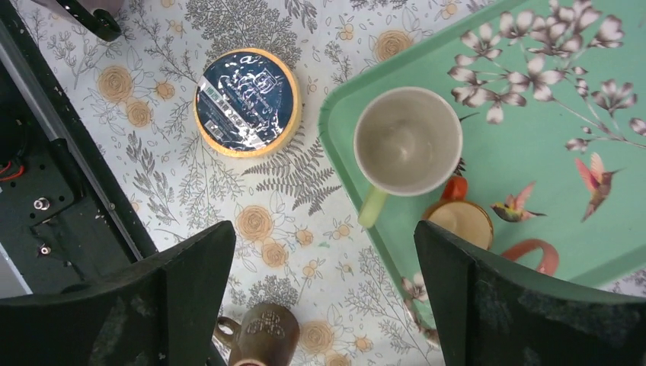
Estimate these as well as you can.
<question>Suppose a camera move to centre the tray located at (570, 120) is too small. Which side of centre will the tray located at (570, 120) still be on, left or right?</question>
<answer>right</answer>
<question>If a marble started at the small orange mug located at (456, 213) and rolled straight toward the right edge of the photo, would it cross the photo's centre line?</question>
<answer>no</answer>
